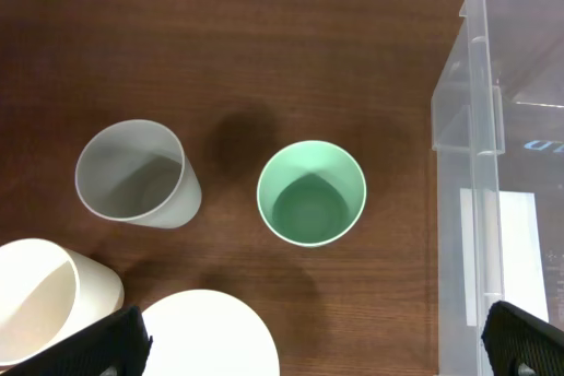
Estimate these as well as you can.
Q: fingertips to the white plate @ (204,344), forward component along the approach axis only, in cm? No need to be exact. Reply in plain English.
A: The white plate @ (204,344) is 14 cm ahead.
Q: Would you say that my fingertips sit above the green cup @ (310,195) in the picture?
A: Nope.
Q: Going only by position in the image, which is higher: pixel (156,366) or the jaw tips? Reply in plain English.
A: The jaw tips are higher in the image.
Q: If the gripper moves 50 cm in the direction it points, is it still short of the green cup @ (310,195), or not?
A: Nope.
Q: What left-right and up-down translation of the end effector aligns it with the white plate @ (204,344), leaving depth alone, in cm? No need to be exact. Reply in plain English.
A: Roughly 9 cm to the left and 17 cm down.
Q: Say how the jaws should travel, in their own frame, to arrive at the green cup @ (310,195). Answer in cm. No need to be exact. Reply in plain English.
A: Using the gripper's own axes, the move from the fingertips to the green cup @ (310,195) is 1 cm to the left, 7 cm down and 23 cm forward.
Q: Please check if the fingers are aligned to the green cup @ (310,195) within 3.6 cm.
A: Nope.
